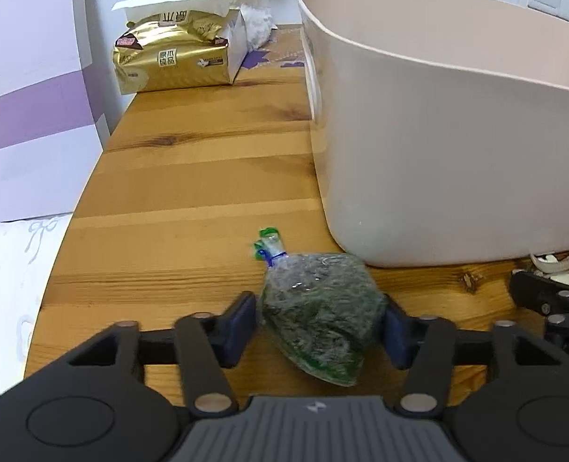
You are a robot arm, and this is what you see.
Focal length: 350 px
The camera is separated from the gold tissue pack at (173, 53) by 32 centimetres.
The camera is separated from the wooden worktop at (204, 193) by 23 centimetres.
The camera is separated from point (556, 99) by 9 centimetres.
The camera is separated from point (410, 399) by 6 centimetres.
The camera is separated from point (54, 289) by 18 centimetres.
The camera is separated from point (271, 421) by 6 centimetres.
